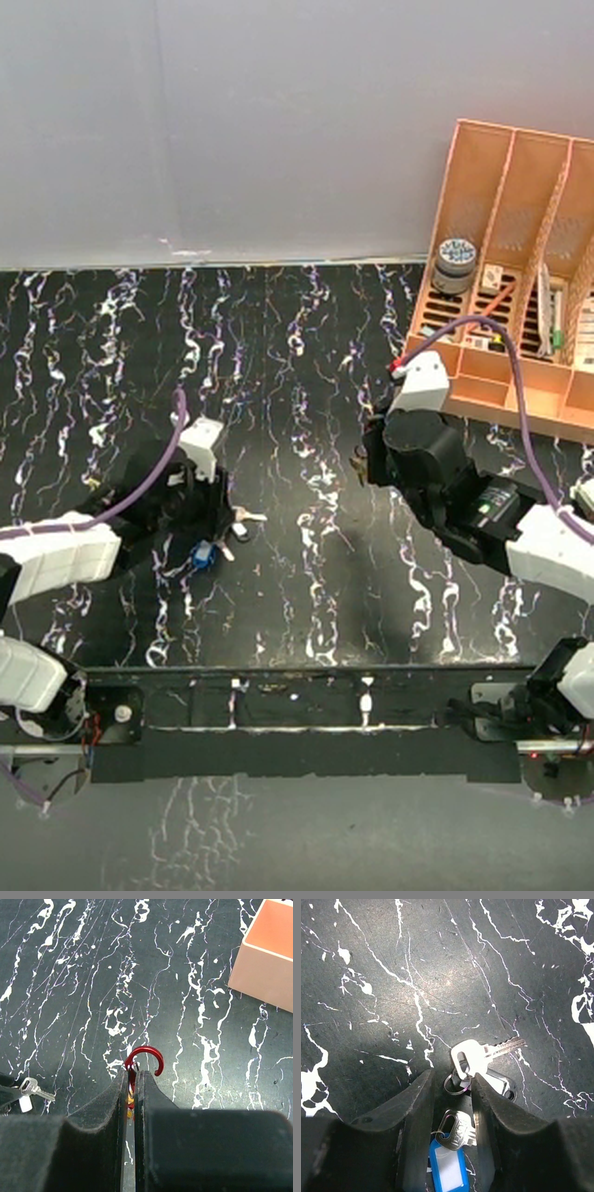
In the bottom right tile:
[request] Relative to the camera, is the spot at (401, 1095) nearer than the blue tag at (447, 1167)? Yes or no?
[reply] Yes.
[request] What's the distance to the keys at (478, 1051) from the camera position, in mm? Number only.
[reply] 156
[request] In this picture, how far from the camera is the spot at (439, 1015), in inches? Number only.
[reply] 6.0
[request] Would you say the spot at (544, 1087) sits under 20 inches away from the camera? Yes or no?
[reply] Yes.
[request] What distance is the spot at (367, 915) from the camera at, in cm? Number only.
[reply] 14.1
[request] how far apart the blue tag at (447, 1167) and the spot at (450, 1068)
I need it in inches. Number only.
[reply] 2.5
